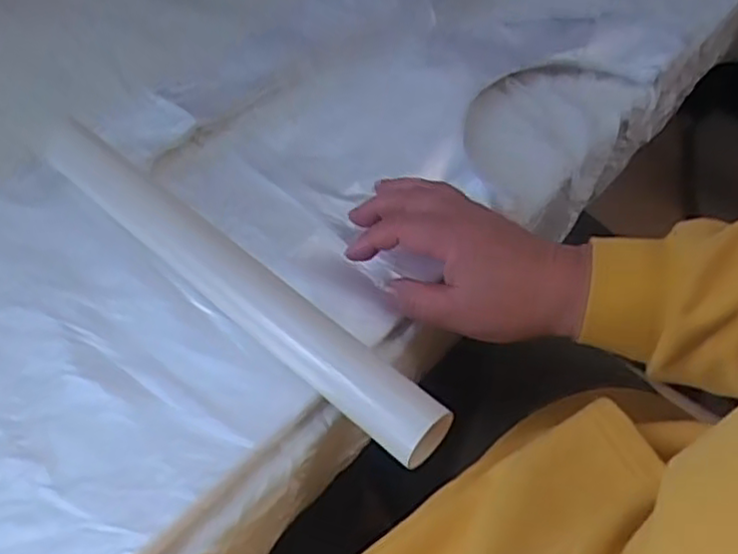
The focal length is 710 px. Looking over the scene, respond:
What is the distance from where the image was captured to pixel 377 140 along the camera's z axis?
0.590 metres

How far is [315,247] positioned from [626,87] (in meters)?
0.304

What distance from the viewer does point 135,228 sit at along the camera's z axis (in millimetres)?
481

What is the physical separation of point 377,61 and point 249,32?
0.120 meters

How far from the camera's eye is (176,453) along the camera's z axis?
40.2 cm

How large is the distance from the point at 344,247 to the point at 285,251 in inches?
1.58

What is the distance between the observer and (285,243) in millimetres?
489

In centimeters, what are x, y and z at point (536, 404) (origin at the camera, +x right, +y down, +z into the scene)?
(11.6, 8.8, 49.4)

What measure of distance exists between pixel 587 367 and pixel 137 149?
369 millimetres

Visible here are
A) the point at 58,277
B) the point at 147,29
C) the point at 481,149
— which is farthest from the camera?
the point at 147,29

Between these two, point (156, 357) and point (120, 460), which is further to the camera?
point (156, 357)

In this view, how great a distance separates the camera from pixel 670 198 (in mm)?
1018

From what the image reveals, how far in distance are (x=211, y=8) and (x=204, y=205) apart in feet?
0.897

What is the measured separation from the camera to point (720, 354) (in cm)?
39.4

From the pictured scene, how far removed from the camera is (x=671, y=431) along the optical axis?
16.13 inches

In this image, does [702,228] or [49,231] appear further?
[49,231]

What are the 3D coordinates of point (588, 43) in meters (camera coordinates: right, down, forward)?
(0.186, -0.198, 0.603)

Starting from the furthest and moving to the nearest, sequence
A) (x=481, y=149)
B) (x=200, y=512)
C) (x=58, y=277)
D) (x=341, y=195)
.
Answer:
(x=481, y=149) → (x=341, y=195) → (x=58, y=277) → (x=200, y=512)

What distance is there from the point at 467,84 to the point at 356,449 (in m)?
0.319

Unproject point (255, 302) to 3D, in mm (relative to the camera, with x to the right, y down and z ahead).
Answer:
(-69, 16, 437)

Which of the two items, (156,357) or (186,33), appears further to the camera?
(186,33)

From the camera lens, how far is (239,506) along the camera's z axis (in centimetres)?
39.6

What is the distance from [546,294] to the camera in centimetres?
43.7
